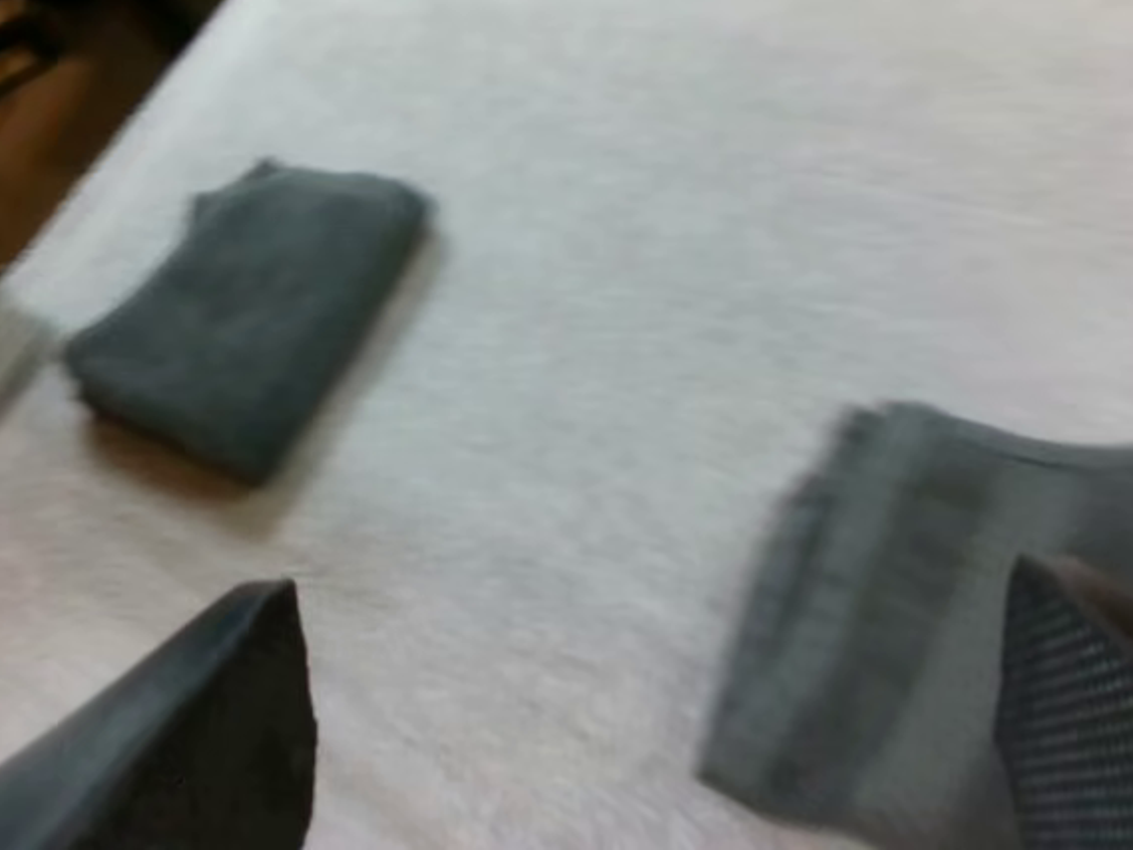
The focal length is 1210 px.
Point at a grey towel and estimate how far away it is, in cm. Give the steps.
Position in the image: (220, 357)
Opposite edges: (153, 435), (328, 174)
Apparent size = sqrt((328 - 153)^2 + (435 - 174)^2) = 314 px
Real size: about 16.0 cm
Depth = focal length * real size / apparent size = 1210 * 16.0 / 314 = 61.7 cm
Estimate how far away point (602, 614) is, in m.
0.458
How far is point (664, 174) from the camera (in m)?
0.553
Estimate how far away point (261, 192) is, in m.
0.636
